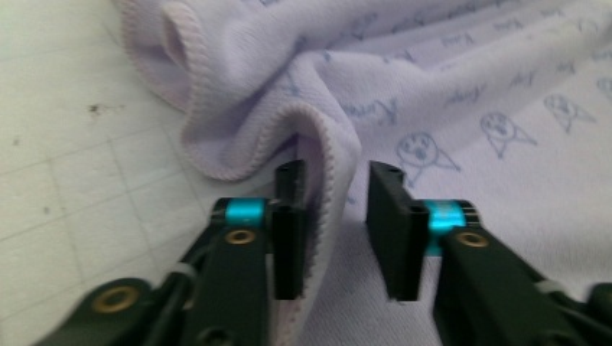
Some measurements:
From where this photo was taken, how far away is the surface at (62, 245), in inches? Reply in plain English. Approximately 3.8in.
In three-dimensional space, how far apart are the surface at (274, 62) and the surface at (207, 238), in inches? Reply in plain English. Approximately 2.5in.
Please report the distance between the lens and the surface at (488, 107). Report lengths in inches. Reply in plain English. It's about 6.4in away.
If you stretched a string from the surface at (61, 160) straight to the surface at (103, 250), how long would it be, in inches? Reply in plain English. roughly 1.5in
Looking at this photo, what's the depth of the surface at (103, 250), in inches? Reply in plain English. Depth: 3.9in.
